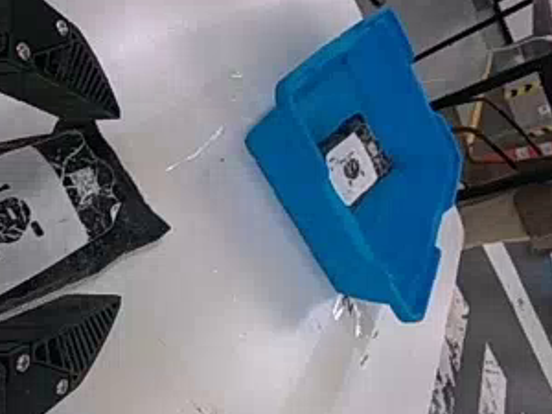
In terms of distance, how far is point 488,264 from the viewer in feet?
11.395

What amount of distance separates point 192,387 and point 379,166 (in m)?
0.297

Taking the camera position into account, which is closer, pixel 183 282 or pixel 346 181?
pixel 183 282

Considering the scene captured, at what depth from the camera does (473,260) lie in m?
3.191

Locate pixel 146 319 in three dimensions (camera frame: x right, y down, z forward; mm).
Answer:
(-78, 68, 236)

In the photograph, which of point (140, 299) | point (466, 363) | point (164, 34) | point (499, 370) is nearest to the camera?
point (140, 299)

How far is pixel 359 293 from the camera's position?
1.218 ft

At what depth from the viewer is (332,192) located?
0.308 metres

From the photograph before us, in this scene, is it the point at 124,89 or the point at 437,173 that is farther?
the point at 437,173

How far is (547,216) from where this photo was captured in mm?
1311

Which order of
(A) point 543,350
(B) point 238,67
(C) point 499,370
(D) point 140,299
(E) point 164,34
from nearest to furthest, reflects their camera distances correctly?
(D) point 140,299, (E) point 164,34, (B) point 238,67, (C) point 499,370, (A) point 543,350

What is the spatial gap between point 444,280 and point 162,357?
493mm

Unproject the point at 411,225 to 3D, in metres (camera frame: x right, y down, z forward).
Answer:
(0.153, 0.021, 0.464)

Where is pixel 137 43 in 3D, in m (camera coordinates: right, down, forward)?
(-0.098, -0.116, 0.276)

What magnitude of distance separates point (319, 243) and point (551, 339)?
5.215 meters

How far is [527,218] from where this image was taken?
134.9 cm

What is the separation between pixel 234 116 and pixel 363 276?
177 millimetres

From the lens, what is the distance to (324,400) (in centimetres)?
34.5

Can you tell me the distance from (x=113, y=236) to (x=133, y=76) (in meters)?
0.123

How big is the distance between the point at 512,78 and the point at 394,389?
973 mm

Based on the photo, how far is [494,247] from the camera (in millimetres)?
3750

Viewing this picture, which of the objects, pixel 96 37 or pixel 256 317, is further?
pixel 256 317

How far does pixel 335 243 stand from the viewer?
1.146 ft
